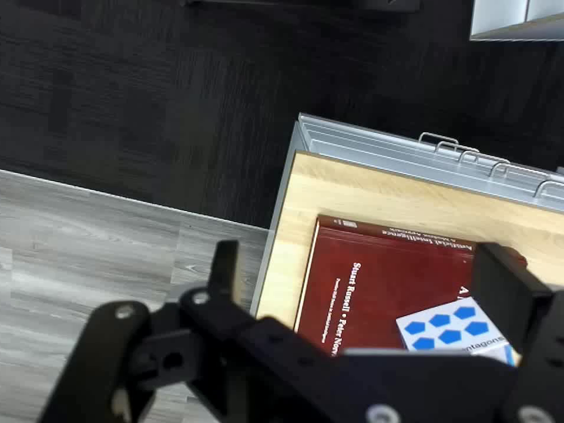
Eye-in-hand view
- Estimate how far from the lens the point at column 173, row 130 is. (in meters) Just the number.
= 1.35
- please estimate depth for the point at column 146, row 243
(in meters) Just the number.
= 1.46
- I want to know how far the point at column 146, row 243 is from the point at column 141, row 173. (in meters) Just the number.
= 0.24
- Is the point at column 107, row 70 at less than 2.6 meters from the camera? Yes or no?
= yes
- How much distance separates the camera from the point at column 141, row 173 (meters)? Just the number.
= 1.39
- What's the camera depth reading for the point at column 497, row 114 (meters)? Just the number.
= 1.33
